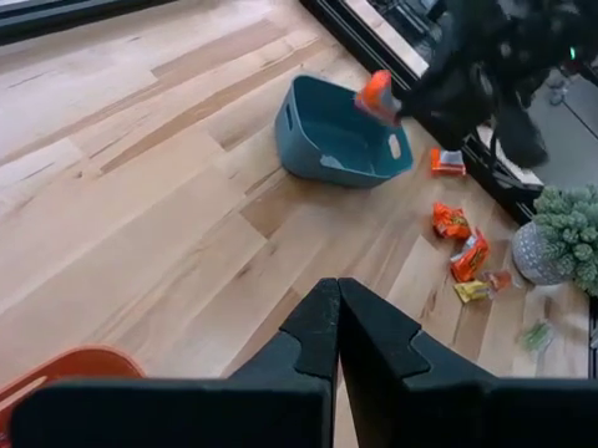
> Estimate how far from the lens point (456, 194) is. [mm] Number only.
592
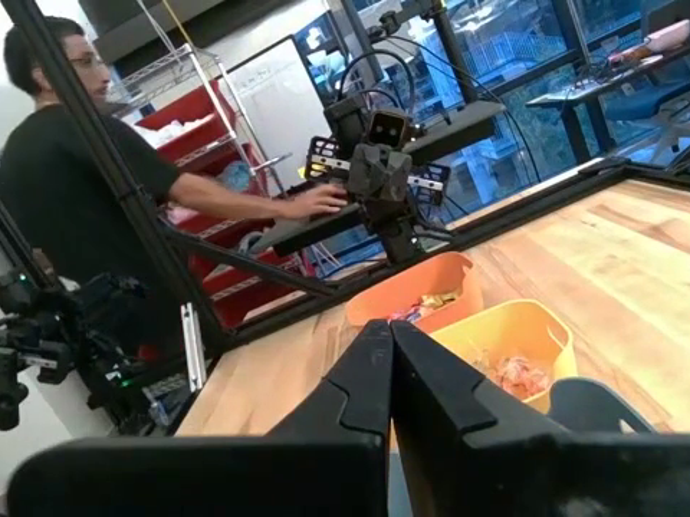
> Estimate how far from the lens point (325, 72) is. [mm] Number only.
3146
